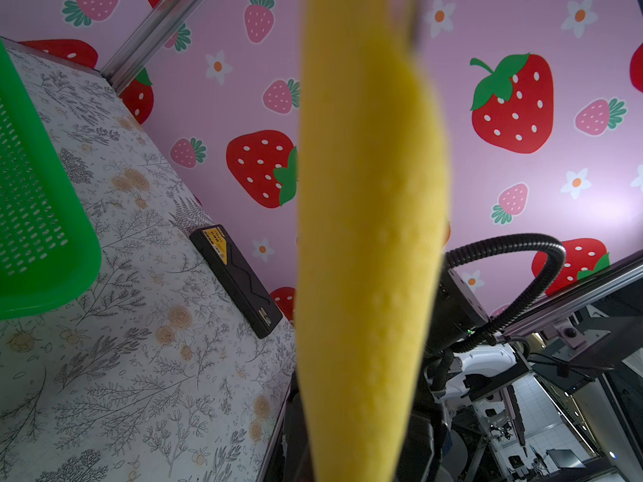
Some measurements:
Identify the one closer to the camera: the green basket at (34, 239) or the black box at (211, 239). green basket
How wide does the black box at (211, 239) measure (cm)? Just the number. 7.4
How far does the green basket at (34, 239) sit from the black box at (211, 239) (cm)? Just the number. 28.8
